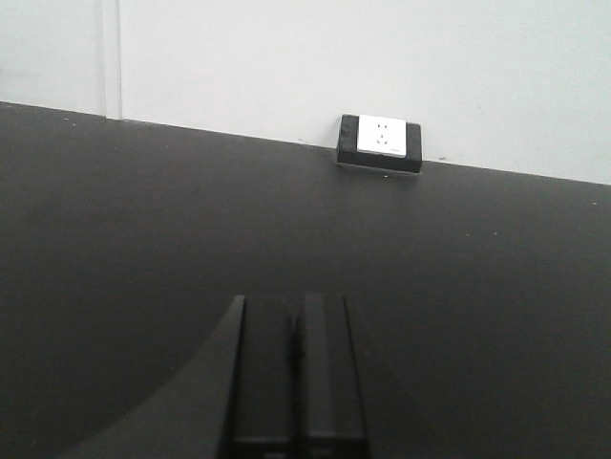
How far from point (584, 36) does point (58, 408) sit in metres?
0.91

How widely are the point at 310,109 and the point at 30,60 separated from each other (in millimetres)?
523

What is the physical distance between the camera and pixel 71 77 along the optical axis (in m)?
0.88

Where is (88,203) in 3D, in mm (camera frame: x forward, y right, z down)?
(568, -248, -8)

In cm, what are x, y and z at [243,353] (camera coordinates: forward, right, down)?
(9.4, -1.0, 2.8)

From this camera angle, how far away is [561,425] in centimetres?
34.4

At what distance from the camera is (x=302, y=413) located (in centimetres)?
7.9

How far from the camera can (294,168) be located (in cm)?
77.4

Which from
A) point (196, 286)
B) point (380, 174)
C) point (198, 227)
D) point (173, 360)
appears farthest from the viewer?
point (380, 174)

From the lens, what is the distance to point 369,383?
8.5 cm

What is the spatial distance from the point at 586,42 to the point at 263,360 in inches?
36.40

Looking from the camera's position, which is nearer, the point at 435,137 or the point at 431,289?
the point at 431,289

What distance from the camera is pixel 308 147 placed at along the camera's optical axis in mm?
892

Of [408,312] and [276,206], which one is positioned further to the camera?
[276,206]

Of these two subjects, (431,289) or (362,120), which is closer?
(431,289)

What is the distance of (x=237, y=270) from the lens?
477 millimetres

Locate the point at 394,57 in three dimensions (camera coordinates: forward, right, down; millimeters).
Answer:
(834, 177, -268)

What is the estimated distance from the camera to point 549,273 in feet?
1.82

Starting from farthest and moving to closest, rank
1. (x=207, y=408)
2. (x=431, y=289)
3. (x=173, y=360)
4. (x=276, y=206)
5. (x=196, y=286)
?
(x=276, y=206)
(x=431, y=289)
(x=196, y=286)
(x=173, y=360)
(x=207, y=408)

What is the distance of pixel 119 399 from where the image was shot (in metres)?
0.32

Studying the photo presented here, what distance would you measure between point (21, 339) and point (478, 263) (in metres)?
0.47

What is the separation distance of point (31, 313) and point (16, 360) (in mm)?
54

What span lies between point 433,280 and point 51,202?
1.468 ft
